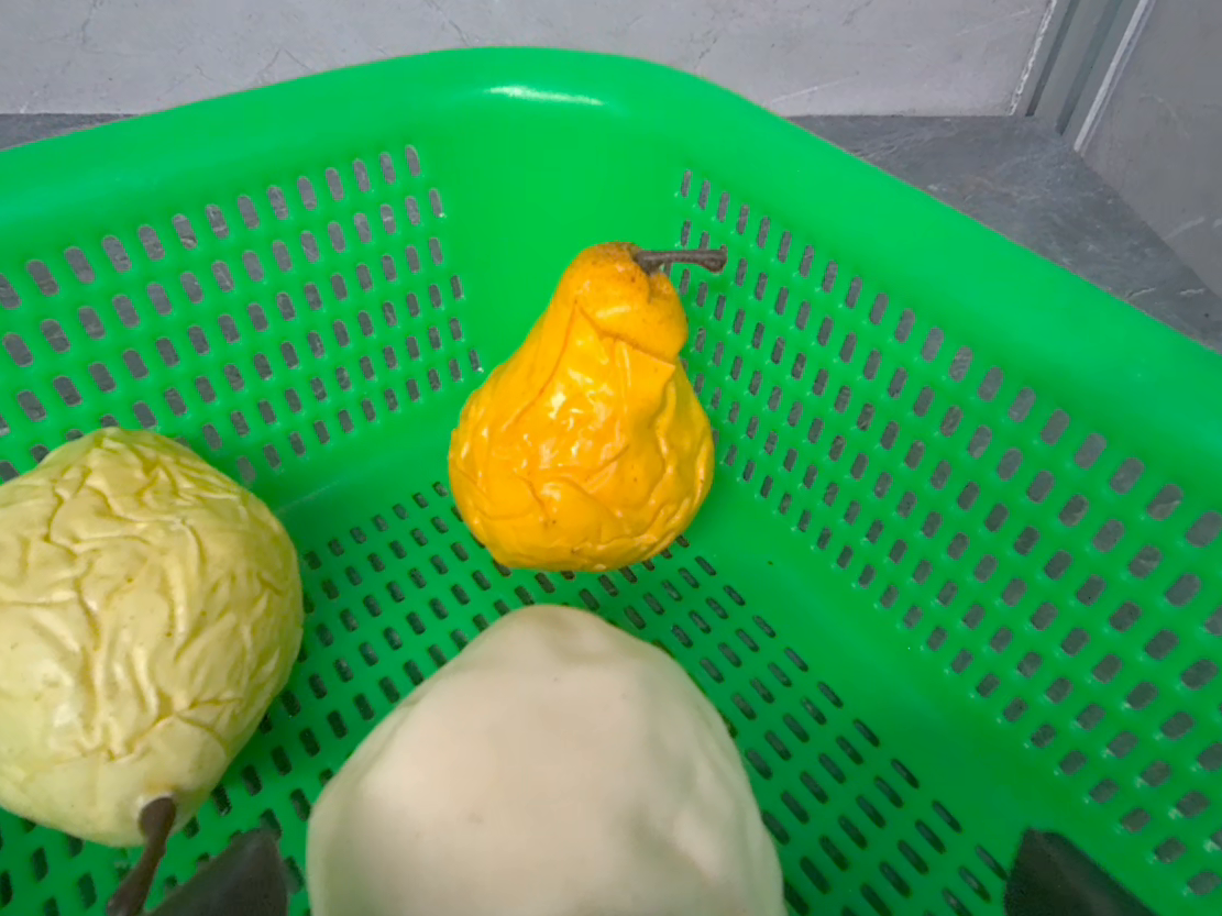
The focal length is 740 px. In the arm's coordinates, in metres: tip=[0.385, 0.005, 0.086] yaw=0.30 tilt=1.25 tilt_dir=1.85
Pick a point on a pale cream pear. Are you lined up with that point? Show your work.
Pale cream pear: at (549, 831)
Going straight down, the gripper lands at: (665, 881)
Gap right in the picture: about -0.016 m
Gap up in the picture: about 0.004 m
Picture right, in the arm's axes = (cos(yaw), sin(yaw)) = (cos(0.30), sin(0.30)) = (0.955, 0.296)
Picture up, in the arm's axes = (-sin(yaw), cos(yaw)) = (-0.296, 0.955)
Move = gap right * picture right + gap up * picture up = -0.016 * (0.955, 0.296) + 0.004 * (-0.296, 0.955) = (-0.016, -0.001) m
Target = tip + move = (0.385, 0.005) + (-0.016, -0.001) = (0.369, 0.004) m
Distance to move = sqrt((-0.016)^2 + (-0.001)^2) = 0.016 m
Lined up (within 0.02 m)? 0.016 < 0.02, so yes
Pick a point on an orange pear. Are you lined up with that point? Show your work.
Orange pear: at (582, 454)
Going straight down, the gripper lands at: (665, 881)
Gap right in the picture: about -0.019 m
Gap up in the picture: about 0.087 m
Picture right, in the arm's axes = (cos(yaw), sin(yaw)) = (cos(0.30), sin(0.30)) = (0.955, 0.296)
Picture up, in the arm's axes = (-sin(yaw), cos(yaw)) = (-0.296, 0.955)
Move = gap right * picture right + gap up * picture up = -0.019 * (0.955, 0.296) + 0.087 * (-0.296, 0.955) = (-0.044, 0.077) m
Target = tip + move = (0.385, 0.005) + (-0.044, 0.077) = (0.341, 0.082) m
Distance to move = sqrt((-0.044)^2 + 0.077^2) = 0.089 m
Lined up (within 0.02 m)? 0.089 >= 0.02, so no
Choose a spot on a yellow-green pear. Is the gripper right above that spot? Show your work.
Yellow-green pear: at (98, 630)
Going straight down, the gripper lands at: (665, 881)
Gap right in the picture: about -0.096 m
Gap up in the picture: about 0.035 m
Picture right, in the arm's axes = (cos(yaw), sin(yaw)) = (cos(0.30), sin(0.30)) = (0.955, 0.296)
Picture up, in the arm's axes = (-sin(yaw), cos(yaw)) = (-0.296, 0.955)
Move = gap right * picture right + gap up * picture up = -0.096 * (0.955, 0.296) + 0.035 * (-0.296, 0.955) = (-0.102, 0.005) m
Target = tip + move = (0.385, 0.005) + (-0.102, 0.005) = (0.283, 0.010) m
Distance to move = sqrt((-0.102)^2 + 0.005^2) = 0.102 m
Lined up (within 0.02 m)? 0.102 >= 0.02, so no
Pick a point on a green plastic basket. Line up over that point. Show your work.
Green plastic basket: at (1132, 581)
Going straight down, the gripper lands at: (665, 881)
Gap right in the picture: about 0.089 m
Gap up in the picture: about 0.051 m
Picture right, in the arm's axes = (cos(yaw), sin(yaw)) = (cos(0.30), sin(0.30)) = (0.955, 0.296)
Picture up, in the arm's axes = (-sin(yaw), cos(yaw)) = (-0.296, 0.955)
Move = gap right * picture right + gap up * picture up = 0.089 * (0.955, 0.296) + 0.051 * (-0.296, 0.955) = (0.070, 0.075) m
Target = tip + move = (0.385, 0.005) + (0.070, 0.075) = (0.455, 0.080) m
Distance to move = sqrt(0.070^2 + 0.075^2) = 0.103 m
Lined up before the move (within 0.02 m)? 0.103 >= 0.02, so no
